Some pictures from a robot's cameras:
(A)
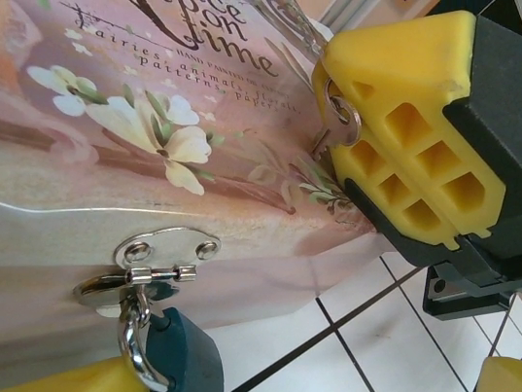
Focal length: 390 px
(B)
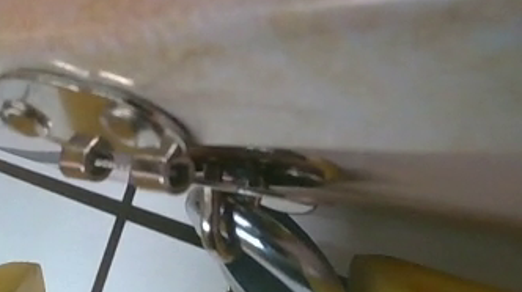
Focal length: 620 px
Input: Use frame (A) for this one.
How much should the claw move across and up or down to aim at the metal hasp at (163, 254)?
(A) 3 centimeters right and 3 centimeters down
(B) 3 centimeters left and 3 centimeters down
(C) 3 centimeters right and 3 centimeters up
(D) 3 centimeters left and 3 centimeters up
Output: D
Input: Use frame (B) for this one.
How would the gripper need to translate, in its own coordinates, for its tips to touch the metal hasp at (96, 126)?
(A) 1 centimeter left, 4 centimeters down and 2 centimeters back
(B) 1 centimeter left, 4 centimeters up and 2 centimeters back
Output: B
